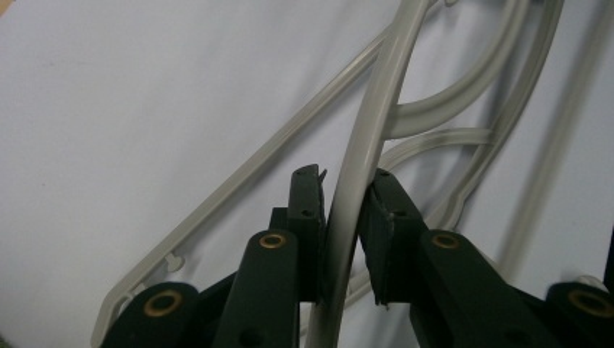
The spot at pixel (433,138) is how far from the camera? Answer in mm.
about 176mm
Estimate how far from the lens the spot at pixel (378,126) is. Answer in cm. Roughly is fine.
about 8cm
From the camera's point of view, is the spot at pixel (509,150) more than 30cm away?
no
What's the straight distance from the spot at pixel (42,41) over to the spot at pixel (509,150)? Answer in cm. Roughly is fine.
about 37cm
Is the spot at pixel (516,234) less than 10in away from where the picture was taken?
yes
